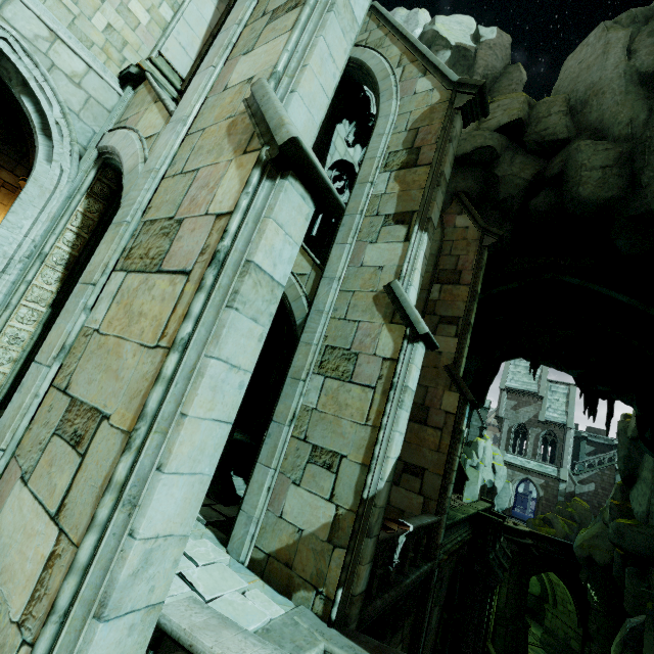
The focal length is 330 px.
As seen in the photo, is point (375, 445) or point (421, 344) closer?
point (375, 445)

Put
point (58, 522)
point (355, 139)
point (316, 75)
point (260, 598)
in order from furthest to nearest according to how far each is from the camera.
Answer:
point (355, 139)
point (260, 598)
point (316, 75)
point (58, 522)

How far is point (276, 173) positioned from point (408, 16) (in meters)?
23.4

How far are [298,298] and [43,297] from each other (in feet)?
16.1

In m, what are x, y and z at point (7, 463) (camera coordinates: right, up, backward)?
(-3.06, -1.31, -3.13)

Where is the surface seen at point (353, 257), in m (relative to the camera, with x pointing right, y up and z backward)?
(0.61, 1.65, -7.69)

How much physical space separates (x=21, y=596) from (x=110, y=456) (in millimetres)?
1090

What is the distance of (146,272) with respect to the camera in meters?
3.26

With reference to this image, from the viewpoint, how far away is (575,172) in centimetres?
1142

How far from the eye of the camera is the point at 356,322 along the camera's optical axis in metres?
6.93

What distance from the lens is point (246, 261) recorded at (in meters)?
2.69

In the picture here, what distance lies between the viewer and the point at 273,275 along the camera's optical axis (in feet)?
9.41

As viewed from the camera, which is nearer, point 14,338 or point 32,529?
point 32,529

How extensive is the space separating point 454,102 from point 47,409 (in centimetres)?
984

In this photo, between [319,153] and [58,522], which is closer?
[58,522]

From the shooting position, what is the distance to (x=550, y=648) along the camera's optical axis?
88.6 ft

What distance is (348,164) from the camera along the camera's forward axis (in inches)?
542

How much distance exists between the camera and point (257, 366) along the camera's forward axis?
9984 millimetres

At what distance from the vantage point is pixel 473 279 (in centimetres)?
1209

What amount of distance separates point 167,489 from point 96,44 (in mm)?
8878

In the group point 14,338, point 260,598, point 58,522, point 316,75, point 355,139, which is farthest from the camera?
point 355,139

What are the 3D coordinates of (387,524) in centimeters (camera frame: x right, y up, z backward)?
(126, -408, -675)

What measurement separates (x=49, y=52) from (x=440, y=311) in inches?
474
